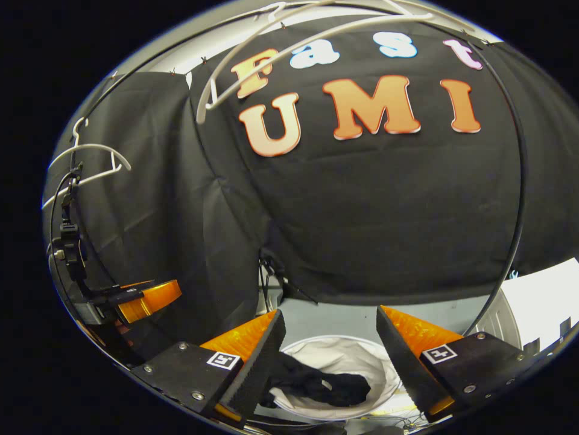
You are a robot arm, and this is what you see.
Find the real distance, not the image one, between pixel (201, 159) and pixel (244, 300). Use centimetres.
100.6 cm

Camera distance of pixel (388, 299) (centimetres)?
92.6 cm

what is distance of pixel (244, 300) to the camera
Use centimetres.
115.1 cm

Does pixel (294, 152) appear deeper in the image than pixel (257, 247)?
Nope

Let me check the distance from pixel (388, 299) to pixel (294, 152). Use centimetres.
104.1 cm

